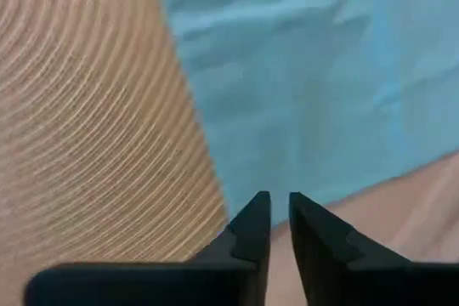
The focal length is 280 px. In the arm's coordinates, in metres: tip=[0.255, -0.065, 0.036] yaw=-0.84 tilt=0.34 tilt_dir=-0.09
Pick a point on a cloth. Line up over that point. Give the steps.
Cloth: at (349, 87)
Going straight down, the gripper lands at: (251, 180)
Gap right in the image ≈ 0.057 m
Gap up in the image ≈ 0.052 m
Image right, in the arm's axes = (cos(yaw), sin(yaw)) = (cos(-0.84), sin(-0.84)) = (0.667, -0.745)
Image up, in the arm's axes = (-sin(yaw), cos(yaw)) = (0.745, 0.667)
Move = gap right × image right + gap up × image up = 0.057 × (0.667, -0.745) + 0.052 × (0.745, 0.667) = (0.077, -0.008) m
Goal = tip + move = (0.255, -0.065) + (0.077, -0.008) = (0.332, -0.073) m
Length of the move = √(0.077² + (-0.008)²) = 0.077 m
Lined up before the move (within 0.02 m)? 0.077 ≥ 0.02, so no
